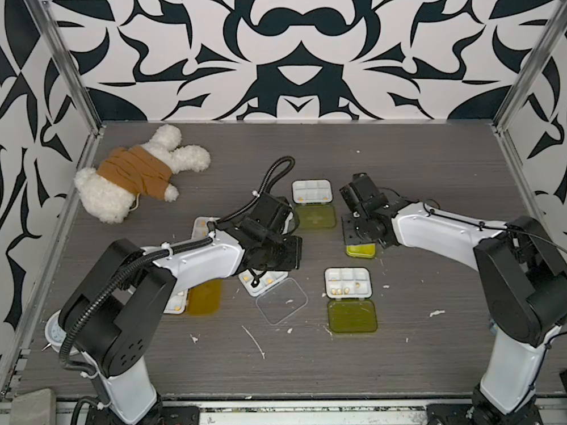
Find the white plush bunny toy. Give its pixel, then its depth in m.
(109, 192), 0.976 m
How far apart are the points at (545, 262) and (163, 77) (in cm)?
95.2
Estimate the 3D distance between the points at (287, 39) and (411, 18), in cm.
30.4
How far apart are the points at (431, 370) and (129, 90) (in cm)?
99.7
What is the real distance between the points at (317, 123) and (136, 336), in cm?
88.7
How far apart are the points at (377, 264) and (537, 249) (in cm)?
46.4
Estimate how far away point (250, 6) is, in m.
1.01
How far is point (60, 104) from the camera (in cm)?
110.9
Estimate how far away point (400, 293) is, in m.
0.93
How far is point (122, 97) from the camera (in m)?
1.21
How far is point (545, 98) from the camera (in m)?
1.10
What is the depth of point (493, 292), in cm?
52.0
